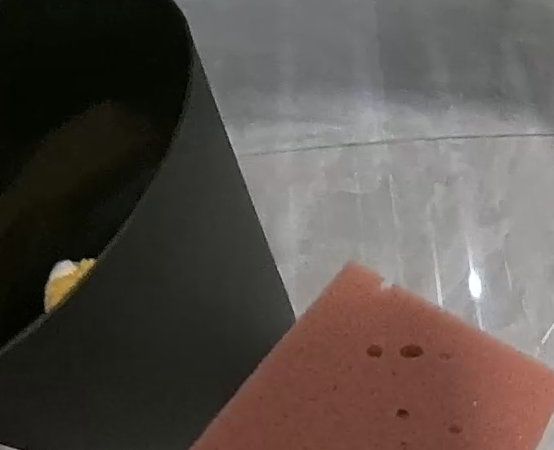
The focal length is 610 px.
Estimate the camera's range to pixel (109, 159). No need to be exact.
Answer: 39cm.
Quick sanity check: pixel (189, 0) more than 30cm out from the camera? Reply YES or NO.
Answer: YES.
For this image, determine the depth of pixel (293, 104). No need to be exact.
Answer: 56cm.
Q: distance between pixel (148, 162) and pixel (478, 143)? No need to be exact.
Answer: 28cm.
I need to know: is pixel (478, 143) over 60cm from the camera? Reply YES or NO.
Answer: NO.
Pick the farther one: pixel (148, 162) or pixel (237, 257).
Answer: Pixel (148, 162).
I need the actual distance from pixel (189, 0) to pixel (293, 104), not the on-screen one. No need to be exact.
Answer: 23cm.
